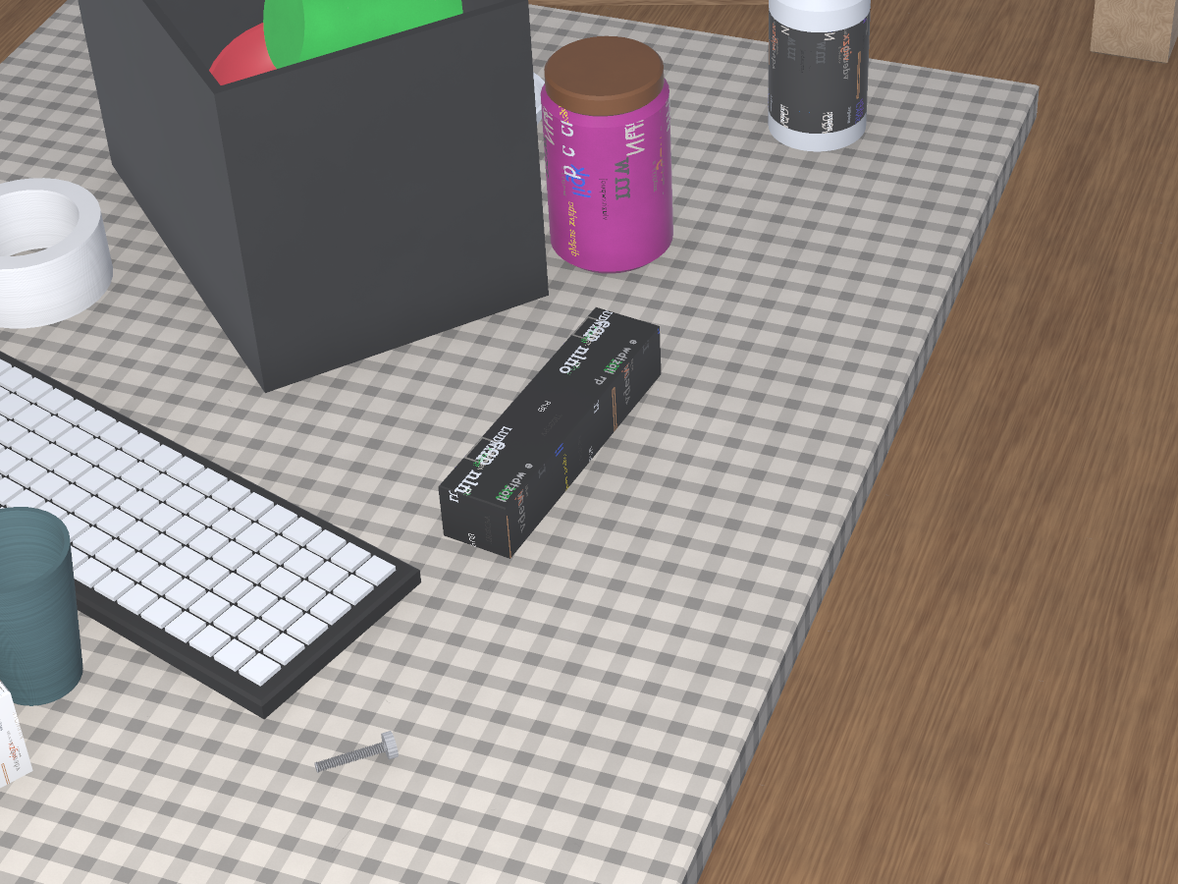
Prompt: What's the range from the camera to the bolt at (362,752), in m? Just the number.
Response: 1.26

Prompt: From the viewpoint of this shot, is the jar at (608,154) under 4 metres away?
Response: yes

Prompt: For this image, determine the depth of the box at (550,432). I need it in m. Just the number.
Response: 1.40

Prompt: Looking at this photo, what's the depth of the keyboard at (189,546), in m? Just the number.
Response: 1.38

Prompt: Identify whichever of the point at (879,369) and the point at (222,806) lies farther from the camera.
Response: point at (879,369)

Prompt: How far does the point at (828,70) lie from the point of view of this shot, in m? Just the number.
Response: 1.64

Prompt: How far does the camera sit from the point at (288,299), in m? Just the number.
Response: 1.47

